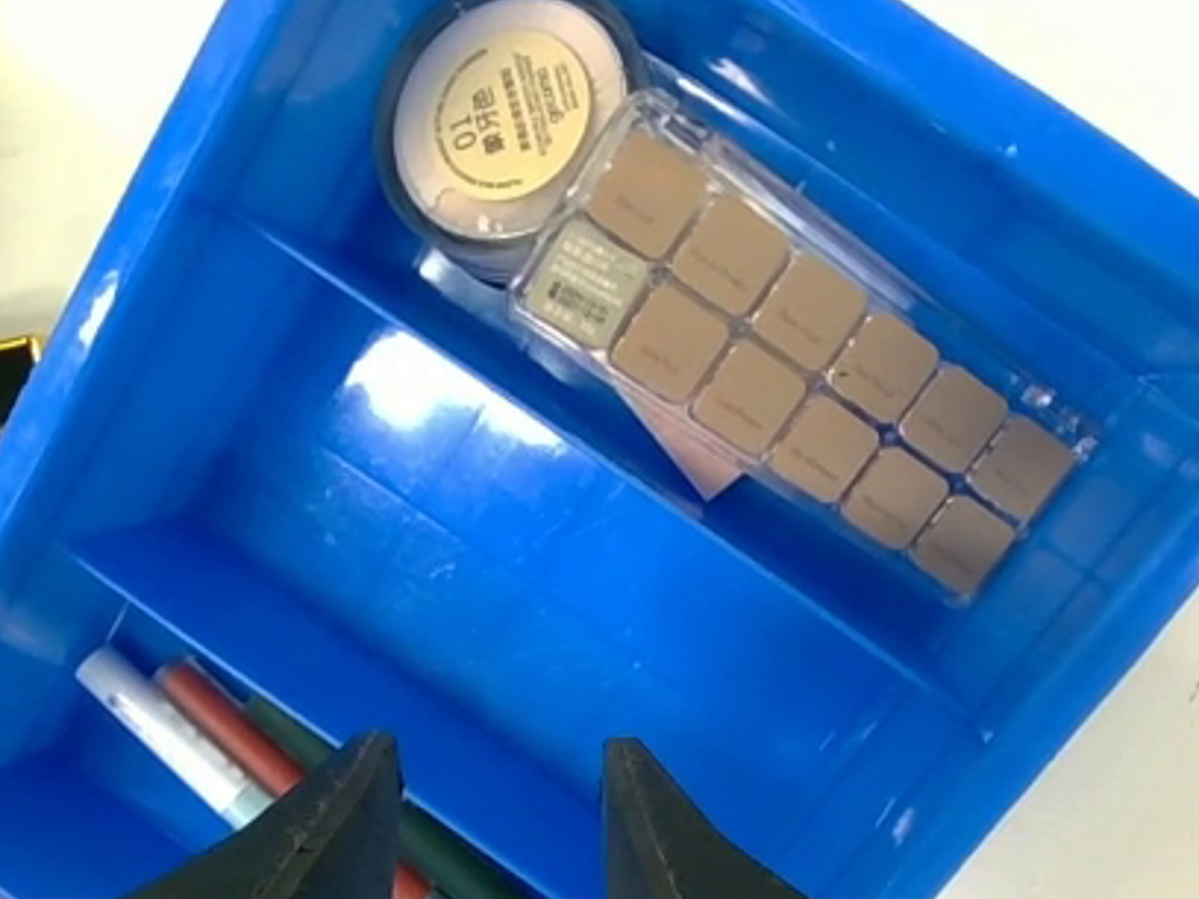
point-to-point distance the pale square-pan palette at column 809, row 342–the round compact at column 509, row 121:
0.078 meters
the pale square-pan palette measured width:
0.049 meters
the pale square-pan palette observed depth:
0.238 meters
